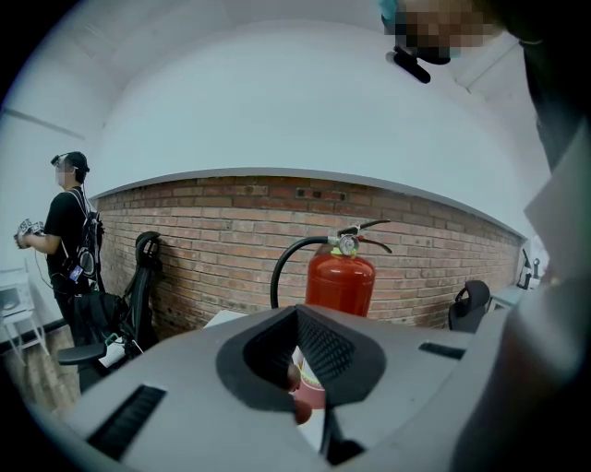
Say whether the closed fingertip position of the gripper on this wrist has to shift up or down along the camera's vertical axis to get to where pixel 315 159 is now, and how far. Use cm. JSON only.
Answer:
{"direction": "up", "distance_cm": 34.1}

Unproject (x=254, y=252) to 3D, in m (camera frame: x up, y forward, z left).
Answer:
(-0.072, 0.646, 0.191)

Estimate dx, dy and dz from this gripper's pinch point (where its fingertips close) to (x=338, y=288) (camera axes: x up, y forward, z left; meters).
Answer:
(-0.027, 0.097, -0.061)

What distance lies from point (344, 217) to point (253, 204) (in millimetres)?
434

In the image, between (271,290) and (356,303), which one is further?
(271,290)

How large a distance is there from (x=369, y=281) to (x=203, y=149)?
0.74 metres

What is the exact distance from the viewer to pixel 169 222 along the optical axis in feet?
2.18

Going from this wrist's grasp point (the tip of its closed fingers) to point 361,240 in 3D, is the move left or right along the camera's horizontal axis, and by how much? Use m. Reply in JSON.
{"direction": "right", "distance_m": 0.117}

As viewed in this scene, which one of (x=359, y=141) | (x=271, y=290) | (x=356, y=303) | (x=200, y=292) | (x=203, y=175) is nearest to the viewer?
(x=356, y=303)

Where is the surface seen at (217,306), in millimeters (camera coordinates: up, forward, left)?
(-385, 666, 426)

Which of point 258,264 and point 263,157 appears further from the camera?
point 258,264

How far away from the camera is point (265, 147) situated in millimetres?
473

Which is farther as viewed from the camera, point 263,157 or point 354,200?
point 354,200

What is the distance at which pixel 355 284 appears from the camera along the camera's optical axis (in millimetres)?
204

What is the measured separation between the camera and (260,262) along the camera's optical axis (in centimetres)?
64.6

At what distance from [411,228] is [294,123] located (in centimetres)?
74.7

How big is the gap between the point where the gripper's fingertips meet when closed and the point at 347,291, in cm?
12.5

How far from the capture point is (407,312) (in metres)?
0.62

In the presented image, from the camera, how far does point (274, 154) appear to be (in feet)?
1.56

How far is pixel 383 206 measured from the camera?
2.001 ft

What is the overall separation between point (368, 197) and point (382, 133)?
0.30 meters

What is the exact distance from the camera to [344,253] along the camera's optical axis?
229mm

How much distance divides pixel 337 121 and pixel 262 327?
26.25 inches

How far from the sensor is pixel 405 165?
0.45 metres

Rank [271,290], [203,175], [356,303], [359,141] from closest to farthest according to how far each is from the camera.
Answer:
[356,303] → [271,290] → [359,141] → [203,175]

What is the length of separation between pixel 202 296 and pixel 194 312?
157 millimetres

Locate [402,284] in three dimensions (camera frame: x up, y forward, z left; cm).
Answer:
(-25.6, 61.9, -57.7)
